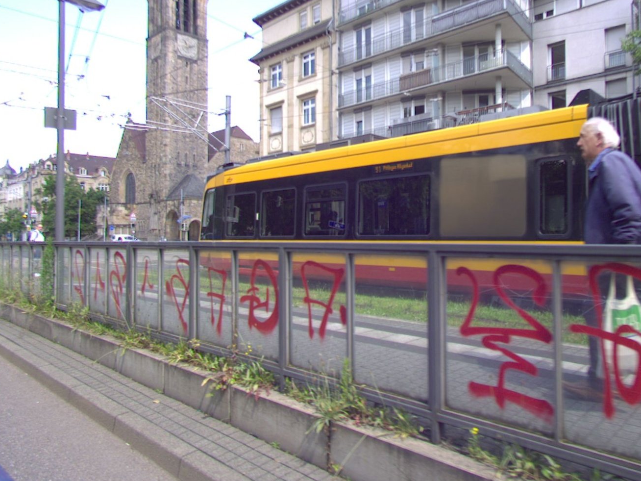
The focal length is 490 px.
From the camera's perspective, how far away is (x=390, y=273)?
9963mm

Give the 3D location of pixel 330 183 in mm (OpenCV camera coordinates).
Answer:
(233, -1285, 11373)

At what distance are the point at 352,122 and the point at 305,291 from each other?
2287 cm

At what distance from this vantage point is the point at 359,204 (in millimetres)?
10591

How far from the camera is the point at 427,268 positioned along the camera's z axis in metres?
9.28

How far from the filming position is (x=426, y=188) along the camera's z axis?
12073mm

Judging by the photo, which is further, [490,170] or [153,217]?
[153,217]

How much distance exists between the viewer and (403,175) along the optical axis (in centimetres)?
964

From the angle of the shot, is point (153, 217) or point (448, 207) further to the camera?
point (153, 217)

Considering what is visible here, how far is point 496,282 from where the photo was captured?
323 inches

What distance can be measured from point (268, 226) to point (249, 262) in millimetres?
1228

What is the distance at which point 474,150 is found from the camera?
850 centimetres

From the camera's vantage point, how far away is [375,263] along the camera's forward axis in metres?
10.3

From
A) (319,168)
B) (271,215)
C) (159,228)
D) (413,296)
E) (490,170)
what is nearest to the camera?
(490,170)

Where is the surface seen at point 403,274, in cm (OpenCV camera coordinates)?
(168, 67, 970)

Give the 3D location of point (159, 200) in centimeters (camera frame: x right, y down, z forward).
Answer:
(-2470, -603, 7846)

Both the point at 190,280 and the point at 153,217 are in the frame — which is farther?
the point at 153,217

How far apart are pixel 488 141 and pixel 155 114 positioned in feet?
258

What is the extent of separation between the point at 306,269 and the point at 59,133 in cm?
612

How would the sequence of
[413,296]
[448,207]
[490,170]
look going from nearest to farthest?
[490,170]
[448,207]
[413,296]

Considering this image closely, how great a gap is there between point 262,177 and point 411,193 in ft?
13.6

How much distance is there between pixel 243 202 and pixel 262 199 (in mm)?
1704

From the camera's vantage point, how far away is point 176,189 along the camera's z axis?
77.1 meters
